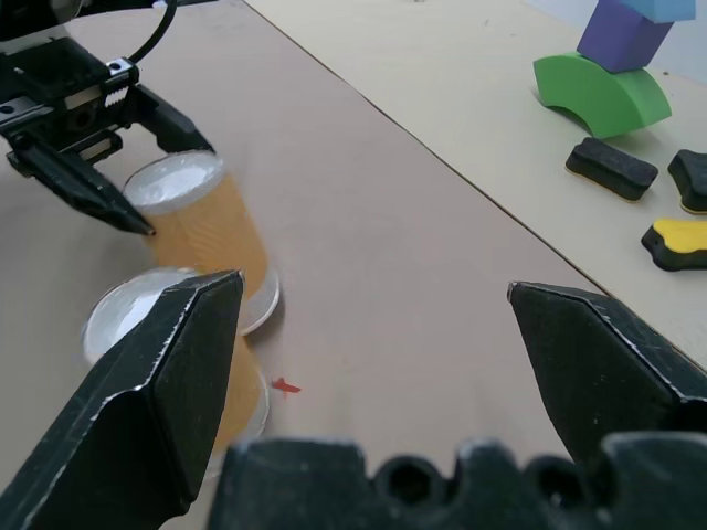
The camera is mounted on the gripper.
Tell me how far it is between the point at 538,332 and the point at 165,488. Answer in centimetres. Just the number.
Answer:
7.4
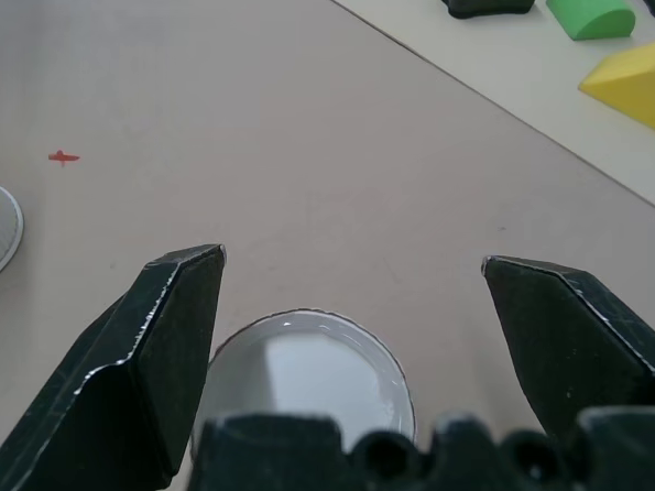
Tell me how far it is between the point at 626,89 and the point at 207,407. Answer in centimetres. Just the number.
Answer:
30.6
